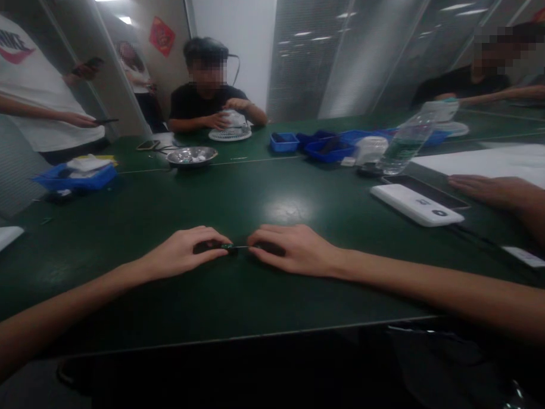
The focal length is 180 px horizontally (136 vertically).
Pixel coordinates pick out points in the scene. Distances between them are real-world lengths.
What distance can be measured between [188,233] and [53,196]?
1.833 feet

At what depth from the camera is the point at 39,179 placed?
1.383 feet

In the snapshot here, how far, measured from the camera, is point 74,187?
0.444m

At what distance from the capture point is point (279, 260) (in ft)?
0.977

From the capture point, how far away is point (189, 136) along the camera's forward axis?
884mm

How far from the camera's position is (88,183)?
456mm

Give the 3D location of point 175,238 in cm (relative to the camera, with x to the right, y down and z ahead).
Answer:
(-15.0, 7.1, 26.8)

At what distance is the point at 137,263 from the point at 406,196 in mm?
565

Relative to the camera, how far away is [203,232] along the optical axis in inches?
11.82

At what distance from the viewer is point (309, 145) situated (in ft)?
2.404

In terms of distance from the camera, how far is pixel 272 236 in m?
0.299

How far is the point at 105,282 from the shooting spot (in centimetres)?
20.8

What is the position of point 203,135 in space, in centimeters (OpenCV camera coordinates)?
(-35.4, -48.3, 88.3)

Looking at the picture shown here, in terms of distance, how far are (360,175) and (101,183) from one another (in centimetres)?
81.5

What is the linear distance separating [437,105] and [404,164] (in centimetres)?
19.0

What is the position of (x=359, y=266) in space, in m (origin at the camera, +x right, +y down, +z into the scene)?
(0.111, 0.110, 0.299)
